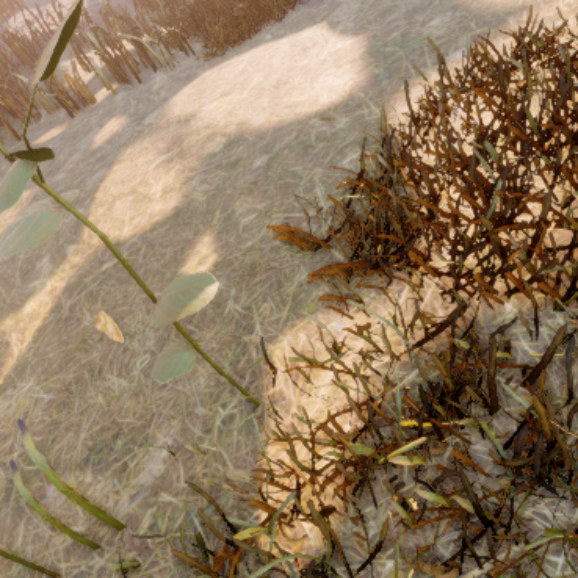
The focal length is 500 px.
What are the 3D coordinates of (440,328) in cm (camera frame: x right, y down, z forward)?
(75, 17, 262)

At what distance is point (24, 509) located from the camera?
359 centimetres

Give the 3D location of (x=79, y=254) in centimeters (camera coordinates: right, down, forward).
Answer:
(-245, -42, 568)

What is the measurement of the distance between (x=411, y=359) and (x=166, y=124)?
18.4 feet

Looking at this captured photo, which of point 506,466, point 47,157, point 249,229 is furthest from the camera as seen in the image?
point 249,229

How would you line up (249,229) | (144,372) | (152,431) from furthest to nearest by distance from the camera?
(249,229), (144,372), (152,431)

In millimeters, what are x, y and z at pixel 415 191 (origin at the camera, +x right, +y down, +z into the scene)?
(870, -691, 3474)

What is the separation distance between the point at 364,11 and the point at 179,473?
5.80 metres

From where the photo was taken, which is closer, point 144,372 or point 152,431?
point 152,431

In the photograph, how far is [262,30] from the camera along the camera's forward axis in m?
7.68

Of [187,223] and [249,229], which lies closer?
[249,229]

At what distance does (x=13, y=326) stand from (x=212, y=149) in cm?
294

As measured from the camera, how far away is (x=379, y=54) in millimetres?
5207

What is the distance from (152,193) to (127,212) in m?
0.37

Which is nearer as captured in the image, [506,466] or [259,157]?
[506,466]

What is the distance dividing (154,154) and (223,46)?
2.74 m

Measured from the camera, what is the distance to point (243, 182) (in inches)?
193

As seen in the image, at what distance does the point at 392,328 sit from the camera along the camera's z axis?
9.54 ft

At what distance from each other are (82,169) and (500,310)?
681 centimetres

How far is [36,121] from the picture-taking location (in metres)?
10.6

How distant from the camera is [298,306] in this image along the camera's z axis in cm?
352

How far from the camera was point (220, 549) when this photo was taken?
9.08ft

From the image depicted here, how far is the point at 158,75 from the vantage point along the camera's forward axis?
8939 mm
